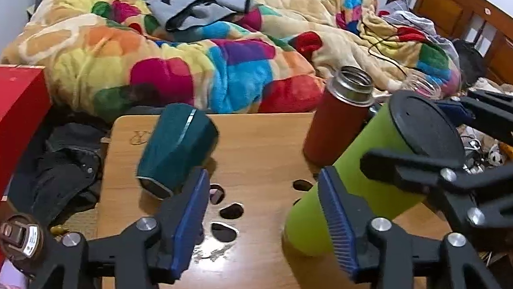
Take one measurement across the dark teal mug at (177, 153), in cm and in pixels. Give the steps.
Actual size ≈ 6.0 cm
Opposite edges: (149, 139), (202, 165)
Size in the image = √((202 − 149)² + (165 − 139)²) = 59 px
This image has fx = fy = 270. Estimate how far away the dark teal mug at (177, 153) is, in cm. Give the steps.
Distance = focal length × actual size / size in the image = 270 × 6.0 / 59 = 27.5 cm
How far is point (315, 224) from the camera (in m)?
0.20
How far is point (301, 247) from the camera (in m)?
0.22
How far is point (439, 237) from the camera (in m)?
0.27
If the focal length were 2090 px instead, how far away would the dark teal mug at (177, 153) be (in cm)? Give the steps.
Distance = focal length × actual size / size in the image = 2090 × 6.0 / 59 = 212.5 cm
